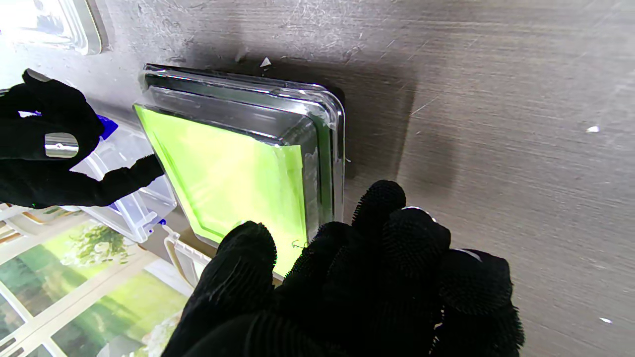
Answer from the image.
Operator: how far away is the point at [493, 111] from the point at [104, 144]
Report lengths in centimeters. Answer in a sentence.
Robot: A straight line from the point at [104, 144] to the point at [493, 111] would be 33.7 centimetres long.
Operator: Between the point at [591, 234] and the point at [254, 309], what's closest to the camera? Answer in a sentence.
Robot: Looking at the point at [591, 234] and the point at [254, 309], what sits nearer the lens is the point at [254, 309].
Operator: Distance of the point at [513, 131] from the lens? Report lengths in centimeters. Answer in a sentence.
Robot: In camera coordinates, the point at [513, 131] has a depth of 12.6 centimetres.
